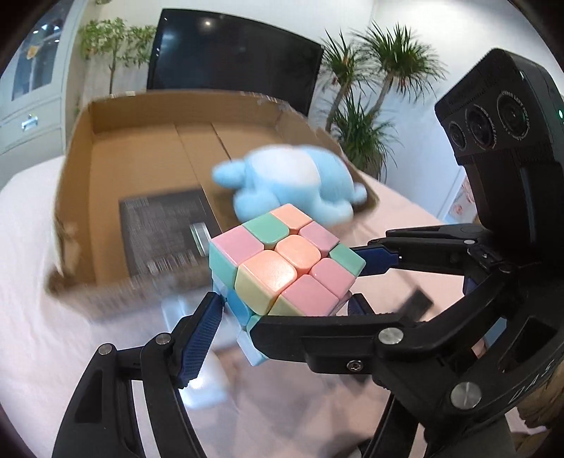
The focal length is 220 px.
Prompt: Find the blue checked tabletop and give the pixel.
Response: I can't see the blue checked tabletop here.

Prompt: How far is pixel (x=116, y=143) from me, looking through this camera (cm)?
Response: 27.2 centimeters or so.

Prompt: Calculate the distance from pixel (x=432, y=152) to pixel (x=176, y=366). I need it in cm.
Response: It comes to 204.3 centimeters.

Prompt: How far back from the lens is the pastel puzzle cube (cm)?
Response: That's 10.4 centimeters.

